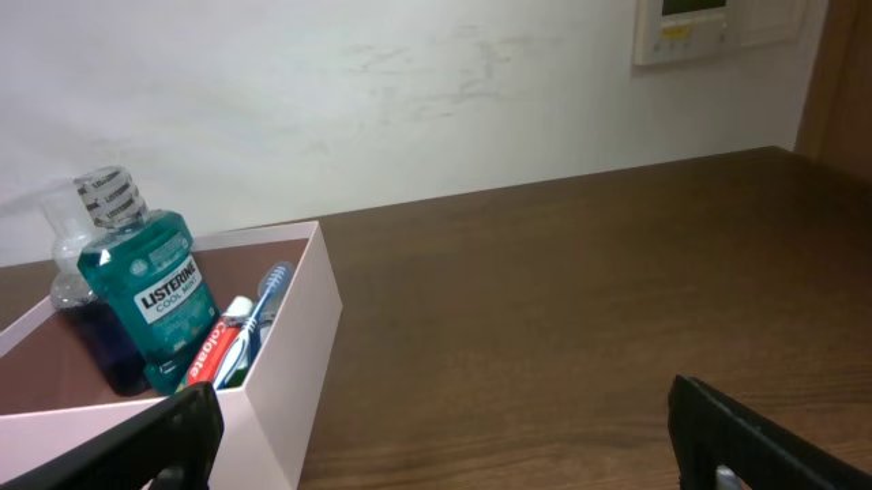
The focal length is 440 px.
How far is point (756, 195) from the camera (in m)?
0.52
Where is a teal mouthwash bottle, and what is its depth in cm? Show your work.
Location: (138, 266)
Edge pixels: (88, 175), (197, 350)
Size in pixels = √((197 − 88)² + (350 − 175)²) = 206 px
Actual size ≈ 14.9 cm
Depth = focal length × actual size ÷ size in pixels = 440 × 14.9 ÷ 206 = 31.8 cm
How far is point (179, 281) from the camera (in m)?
0.33
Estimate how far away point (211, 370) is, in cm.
32.9
